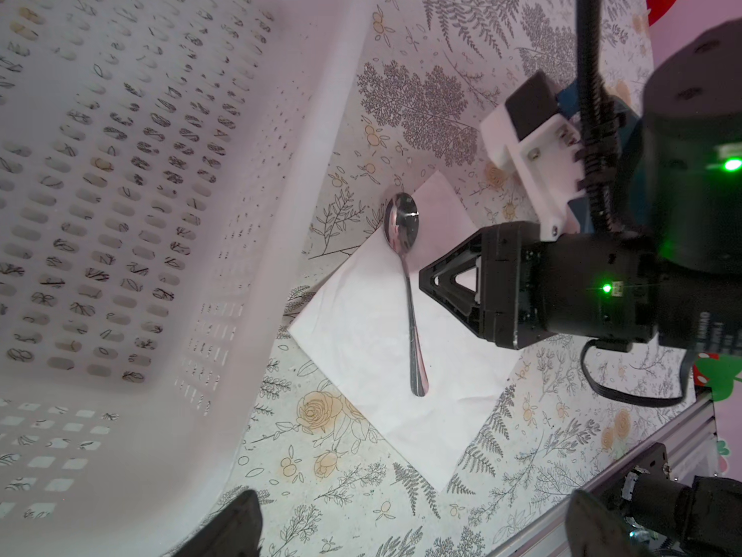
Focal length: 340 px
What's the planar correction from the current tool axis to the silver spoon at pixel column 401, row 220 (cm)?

The gripper should go 0.8 cm left and 2.8 cm up.

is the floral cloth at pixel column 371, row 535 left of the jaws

yes

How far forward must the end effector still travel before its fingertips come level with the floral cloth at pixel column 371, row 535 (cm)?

That'd be 10.8 cm.

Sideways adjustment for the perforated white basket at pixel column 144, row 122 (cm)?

I'd say 16.3 cm left.

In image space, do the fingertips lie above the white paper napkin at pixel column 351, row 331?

No.

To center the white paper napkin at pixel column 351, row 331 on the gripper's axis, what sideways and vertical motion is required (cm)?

You'd move 4.7 cm left and 4.0 cm down.

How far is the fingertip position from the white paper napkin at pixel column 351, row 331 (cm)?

approx 18.0 cm

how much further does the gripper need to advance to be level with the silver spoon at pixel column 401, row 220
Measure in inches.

8.8 in from the fingertips.

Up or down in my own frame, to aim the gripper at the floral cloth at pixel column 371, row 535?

For pointing at the floral cloth at pixel column 371, row 535, the required vertical shift in the end effector's frame is down.

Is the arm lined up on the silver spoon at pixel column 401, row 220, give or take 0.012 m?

no

